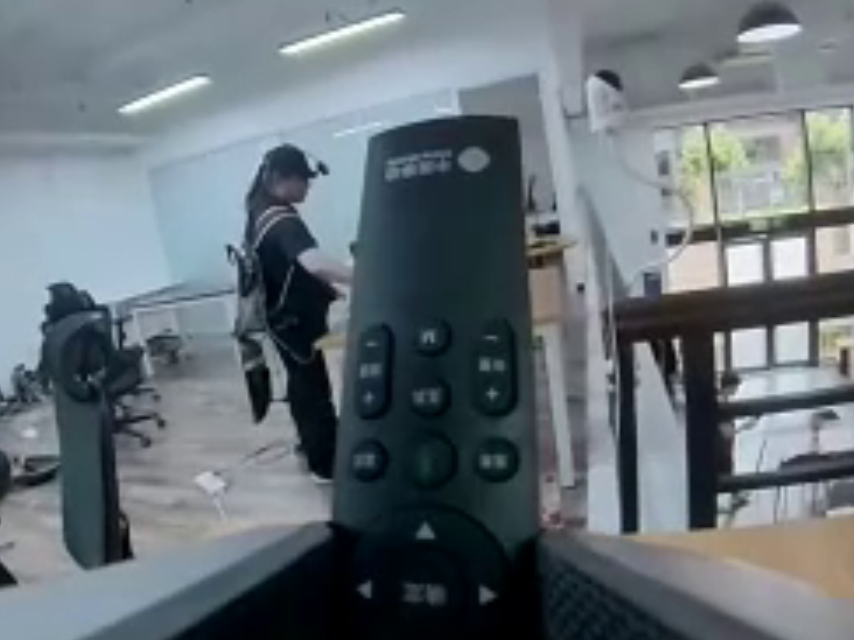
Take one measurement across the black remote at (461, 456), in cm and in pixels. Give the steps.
Physical size ~ 4.0 cm
Opposite edges: (341, 456), (537, 456)
Size in the image = 537 - 341 = 196 px
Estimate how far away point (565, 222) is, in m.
5.358
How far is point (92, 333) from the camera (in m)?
0.982
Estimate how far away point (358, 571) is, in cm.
9.5
